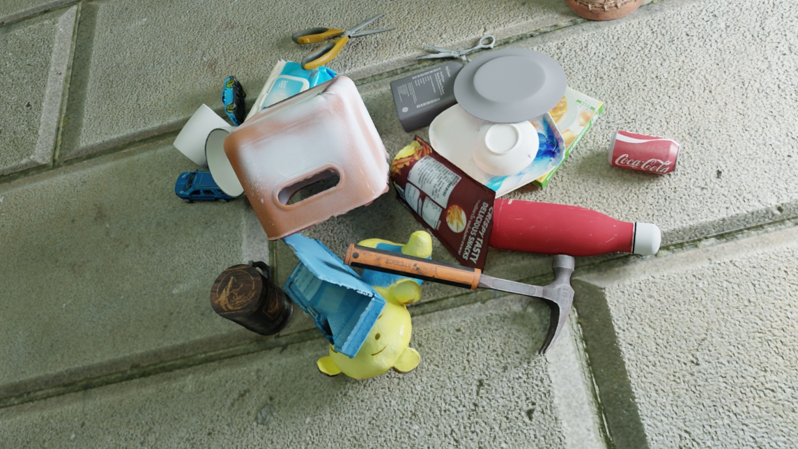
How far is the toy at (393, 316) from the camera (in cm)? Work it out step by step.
Edge pixels: (378, 238), (362, 379)
True span across the line of sight: about 20.3 cm
Apparent span = sqrt((378 - 362)^2 + (379 - 238)^2) = 142 px
Focal length: about 640 px
Distance = focal length * true span / apparent span = 640 * 20.3 / 142 = 91.5 cm
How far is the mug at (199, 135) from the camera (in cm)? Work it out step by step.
Edge pixels: (218, 114), (186, 156)
True span across the line of sight: about 9.5 cm
Apparent span = sqrt((218 - 186)^2 + (156 - 114)^2) = 53 px
Distance = focal length * true span / apparent span = 640 * 9.5 / 53 = 114.7 cm
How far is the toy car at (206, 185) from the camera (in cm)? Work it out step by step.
Edge pixels: (183, 199), (234, 197)
True span across the line of sight: about 8.9 cm
Apparent span = sqrt((234 - 183)^2 + (199 - 197)^2) = 51 px
Distance = focal length * true span / apparent span = 640 * 8.9 / 51 = 111.7 cm
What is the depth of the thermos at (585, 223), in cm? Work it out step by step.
Edge pixels: (492, 222), (661, 239)
True span across the line of sight: about 24.0 cm
Apparent span = sqrt((661 - 492)^2 + (239 - 222)^2) = 170 px
Distance = focal length * true span / apparent span = 640 * 24.0 / 170 = 90.4 cm
